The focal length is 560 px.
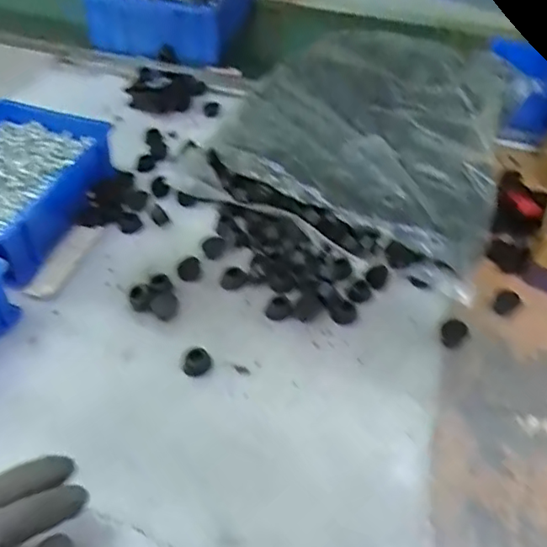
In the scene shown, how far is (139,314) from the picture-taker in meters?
0.49

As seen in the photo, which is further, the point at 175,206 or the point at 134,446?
the point at 175,206

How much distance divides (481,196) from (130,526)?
1.438 ft

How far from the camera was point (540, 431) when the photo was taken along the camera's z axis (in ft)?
1.40

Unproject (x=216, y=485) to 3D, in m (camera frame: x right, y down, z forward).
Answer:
(-0.040, 0.151, 0.394)

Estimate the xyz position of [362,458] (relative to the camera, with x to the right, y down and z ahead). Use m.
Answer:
(0.065, 0.135, 0.407)

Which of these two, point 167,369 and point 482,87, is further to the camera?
point 482,87

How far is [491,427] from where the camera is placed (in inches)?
16.69

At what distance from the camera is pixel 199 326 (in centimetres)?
48.8

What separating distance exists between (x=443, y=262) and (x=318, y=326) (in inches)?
5.13

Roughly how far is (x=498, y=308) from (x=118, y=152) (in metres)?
0.50

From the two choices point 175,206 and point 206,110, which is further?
point 206,110

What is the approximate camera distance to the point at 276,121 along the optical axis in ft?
1.93

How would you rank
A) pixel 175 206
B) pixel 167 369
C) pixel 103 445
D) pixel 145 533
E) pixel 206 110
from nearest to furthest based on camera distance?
1. pixel 145 533
2. pixel 103 445
3. pixel 167 369
4. pixel 175 206
5. pixel 206 110

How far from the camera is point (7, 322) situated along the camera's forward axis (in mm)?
477

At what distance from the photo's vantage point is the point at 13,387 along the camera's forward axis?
0.44 meters

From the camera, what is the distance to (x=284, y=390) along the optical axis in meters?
0.45

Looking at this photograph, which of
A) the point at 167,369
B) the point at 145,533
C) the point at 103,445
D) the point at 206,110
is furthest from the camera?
the point at 206,110

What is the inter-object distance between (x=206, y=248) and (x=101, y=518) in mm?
262

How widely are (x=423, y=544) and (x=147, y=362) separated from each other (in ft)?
0.81

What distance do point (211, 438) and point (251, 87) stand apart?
479 millimetres

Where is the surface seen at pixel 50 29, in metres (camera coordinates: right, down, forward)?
(-0.376, -0.410, 0.935)

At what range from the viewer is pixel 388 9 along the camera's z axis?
116.9 centimetres
